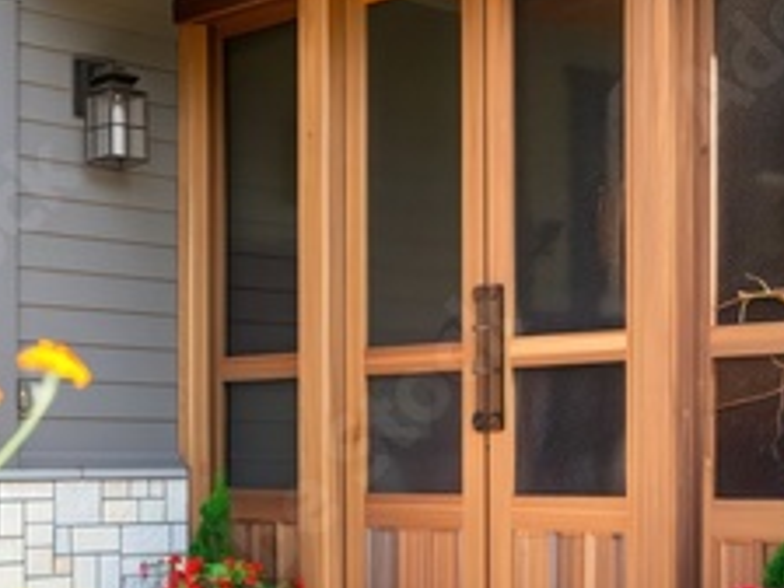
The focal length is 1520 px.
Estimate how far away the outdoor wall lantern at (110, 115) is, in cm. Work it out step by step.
Edge pixels: (112, 62), (112, 168)
Actual size ~ 34.7 cm
Apparent size = 168 - 62 = 106 px
Distance from the camera = focal length * actual size / apparent size = 1520 * 34.7 / 106 = 497.6 cm
